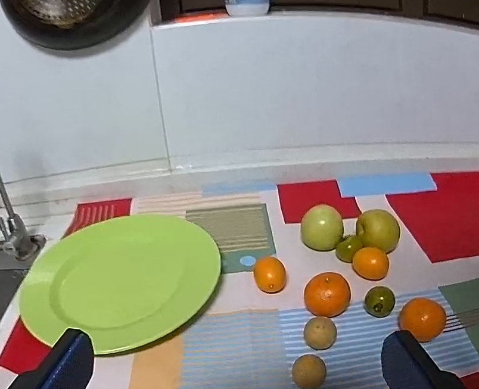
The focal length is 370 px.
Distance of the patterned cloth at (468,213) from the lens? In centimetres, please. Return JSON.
{"value_cm": 43.8}
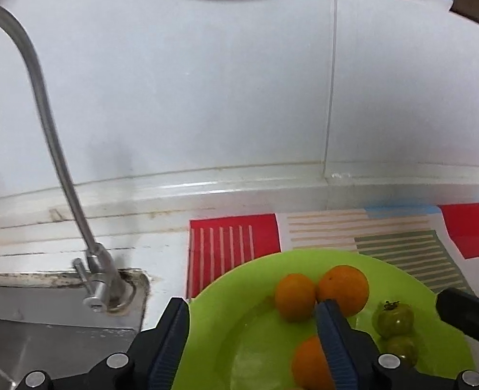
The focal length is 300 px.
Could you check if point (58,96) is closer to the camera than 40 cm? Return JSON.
{"value": true}
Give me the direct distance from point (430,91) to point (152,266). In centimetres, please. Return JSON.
{"value_cm": 33.9}
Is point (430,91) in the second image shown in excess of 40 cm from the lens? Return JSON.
{"value": false}
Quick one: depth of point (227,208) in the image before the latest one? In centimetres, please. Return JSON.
{"value_cm": 48.3}
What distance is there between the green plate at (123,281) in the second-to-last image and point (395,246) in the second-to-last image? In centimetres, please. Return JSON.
{"value_cm": 29.6}
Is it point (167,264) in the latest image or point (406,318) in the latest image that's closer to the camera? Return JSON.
{"value": "point (406,318) in the latest image"}
